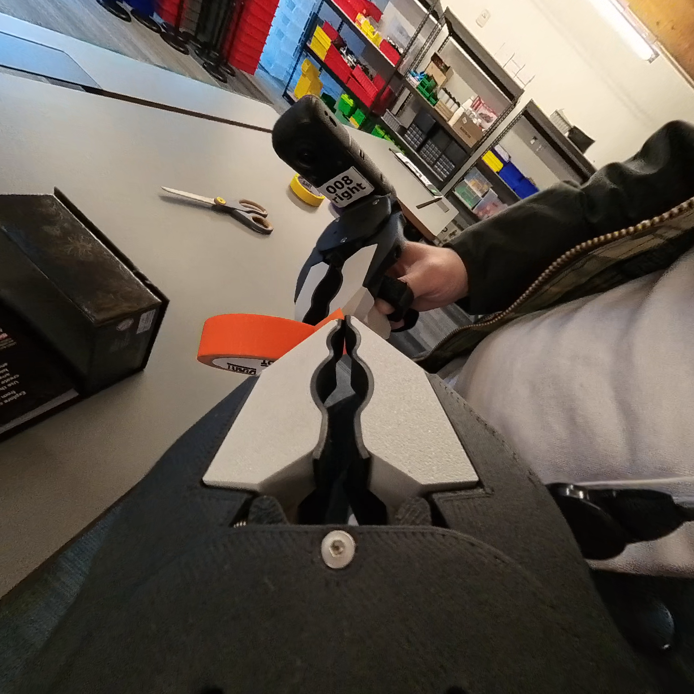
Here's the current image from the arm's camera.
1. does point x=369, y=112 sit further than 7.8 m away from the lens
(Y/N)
N
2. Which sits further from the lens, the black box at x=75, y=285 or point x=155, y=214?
Point x=155, y=214, it's more distant.
